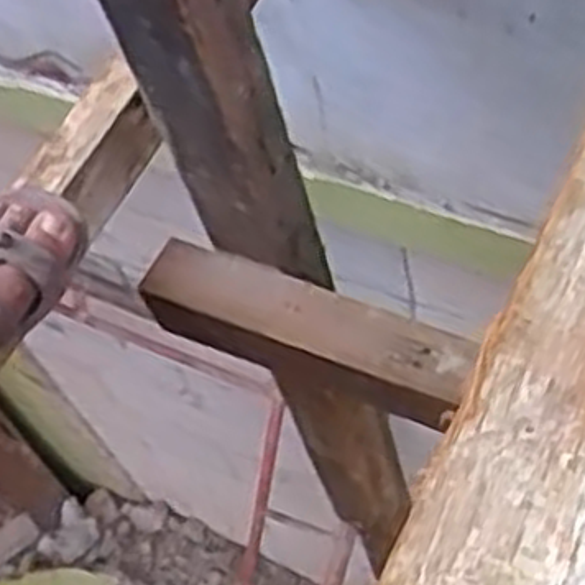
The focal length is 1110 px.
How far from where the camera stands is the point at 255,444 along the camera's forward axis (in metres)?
2.400

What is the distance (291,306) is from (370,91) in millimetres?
409

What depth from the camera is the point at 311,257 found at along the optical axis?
2.750 ft

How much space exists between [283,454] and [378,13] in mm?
1405

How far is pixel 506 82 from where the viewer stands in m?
1.039

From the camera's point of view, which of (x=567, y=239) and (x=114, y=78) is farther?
(x=114, y=78)

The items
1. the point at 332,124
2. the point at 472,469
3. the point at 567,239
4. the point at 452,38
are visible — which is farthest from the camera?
the point at 332,124

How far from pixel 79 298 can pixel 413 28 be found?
111.3 centimetres

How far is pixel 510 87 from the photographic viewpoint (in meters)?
1.044

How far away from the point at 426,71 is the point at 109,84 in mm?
369

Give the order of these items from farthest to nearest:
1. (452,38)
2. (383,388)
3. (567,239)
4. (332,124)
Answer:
(332,124), (452,38), (383,388), (567,239)

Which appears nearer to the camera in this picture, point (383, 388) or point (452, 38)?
point (383, 388)

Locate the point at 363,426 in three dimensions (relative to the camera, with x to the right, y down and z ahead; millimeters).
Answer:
(72, 134, 1106)

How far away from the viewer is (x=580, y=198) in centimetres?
32.3

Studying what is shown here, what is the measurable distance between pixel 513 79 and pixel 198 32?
0.490 metres

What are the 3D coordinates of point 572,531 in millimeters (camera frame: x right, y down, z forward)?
(71, 61, 274)

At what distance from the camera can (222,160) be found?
2.332 feet

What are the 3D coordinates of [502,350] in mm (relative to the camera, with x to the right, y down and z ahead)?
(58, 16, 301)

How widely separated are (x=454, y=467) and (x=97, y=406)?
244.6 centimetres

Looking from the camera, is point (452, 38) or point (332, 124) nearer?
point (452, 38)

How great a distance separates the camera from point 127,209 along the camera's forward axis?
1818 mm

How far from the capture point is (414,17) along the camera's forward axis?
3.369ft

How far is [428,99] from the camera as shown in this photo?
111.0cm
